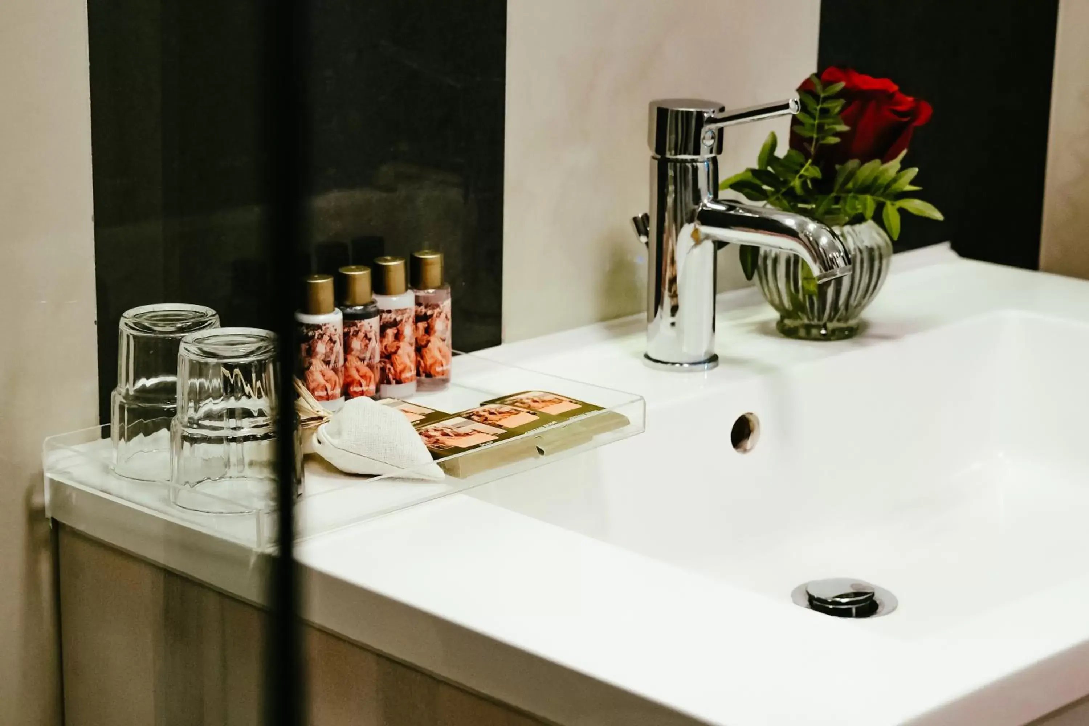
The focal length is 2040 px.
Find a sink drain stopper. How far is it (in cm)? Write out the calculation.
Position in the image: (844, 598)
Edge pixels: (791, 592), (896, 603)
Size in the image = √((896 - 791)² + (603 - 592)²) = 106 px
True size ≈ 6.5 cm
Distance = focal length · true size / size in the image = 2040 · 6.5 / 106 = 125.1 cm
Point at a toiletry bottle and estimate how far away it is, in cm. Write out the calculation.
Position in the image: (395, 329)
Edge pixels: (391, 257), (399, 397)
Size in the image = √((399 - 391)² + (397 - 257)²) = 140 px
True size ≈ 8.2 cm
Distance = focal length · true size / size in the image = 2040 · 8.2 / 140 = 119.5 cm
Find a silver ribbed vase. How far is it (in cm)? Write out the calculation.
Position in the image: (828, 295)
Edge pixels: (778, 311), (891, 252)
Size in the image = √((891 - 778)² + (311 - 252)²) = 127 px
True size ≈ 8.7 cm
Distance = focal length · true size / size in the image = 2040 · 8.7 / 127 = 139.7 cm
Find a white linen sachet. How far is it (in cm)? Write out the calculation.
Position in the image: (374, 442)
Edge pixels: (319, 425), (444, 474)
Size in the image = √((444 - 319)² + (474 - 425)²) = 134 px
True size ≈ 7.1 cm
Distance = focal length · true size / size in the image = 2040 · 7.1 / 134 = 108.1 cm
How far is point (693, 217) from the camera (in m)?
1.282
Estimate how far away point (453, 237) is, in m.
1.275
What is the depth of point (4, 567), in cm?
100.1
